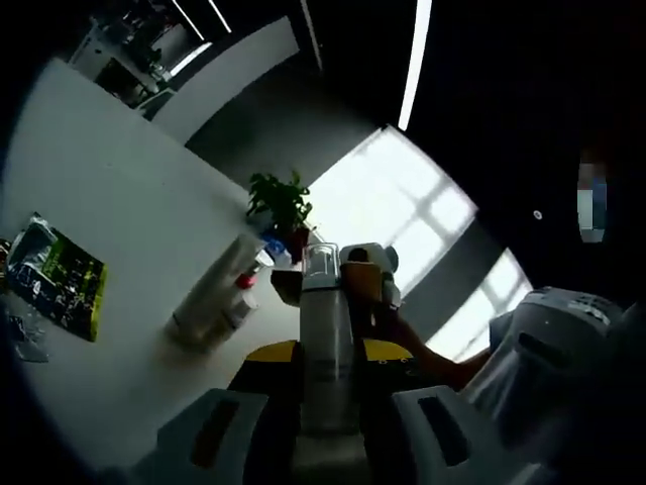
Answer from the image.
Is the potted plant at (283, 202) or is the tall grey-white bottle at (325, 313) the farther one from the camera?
The potted plant
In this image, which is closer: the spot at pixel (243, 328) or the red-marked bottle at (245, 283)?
The red-marked bottle at (245, 283)
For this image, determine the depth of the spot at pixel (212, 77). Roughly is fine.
Approximately 1757 millimetres
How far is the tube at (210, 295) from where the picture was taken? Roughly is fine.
Approximately 211 millimetres
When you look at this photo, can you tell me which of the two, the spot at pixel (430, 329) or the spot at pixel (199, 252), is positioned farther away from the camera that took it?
The spot at pixel (430, 329)
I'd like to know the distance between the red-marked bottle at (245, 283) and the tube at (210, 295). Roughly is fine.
Approximately 55 millimetres
